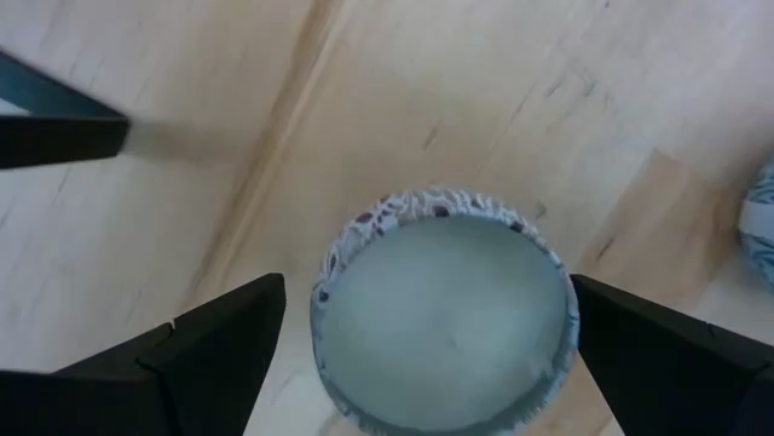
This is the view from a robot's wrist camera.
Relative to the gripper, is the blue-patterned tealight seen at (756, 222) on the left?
No.
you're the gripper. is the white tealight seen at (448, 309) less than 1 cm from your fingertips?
No.
